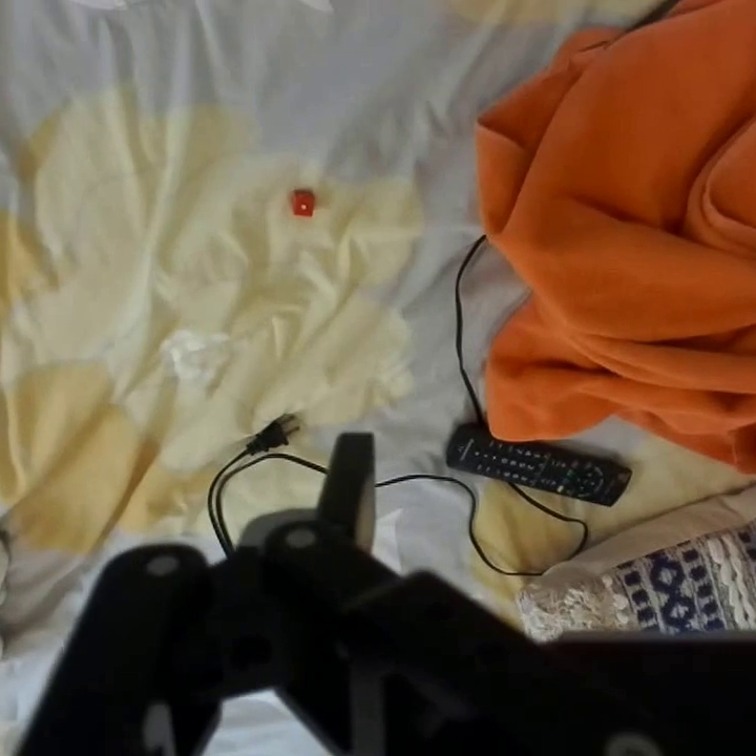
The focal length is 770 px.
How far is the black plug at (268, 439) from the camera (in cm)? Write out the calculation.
Physical span: about 5.4 cm
Edges: (246, 454), (296, 422)
Apparent span = sqrt((296 - 246)^2 + (454 - 422)^2) = 59 px
Depth = focal length * physical span / apparent span = 770 * 5.4 / 59 = 70.5 cm
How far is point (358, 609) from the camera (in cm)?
9.2
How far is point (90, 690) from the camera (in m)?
0.09
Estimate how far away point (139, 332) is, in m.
0.63
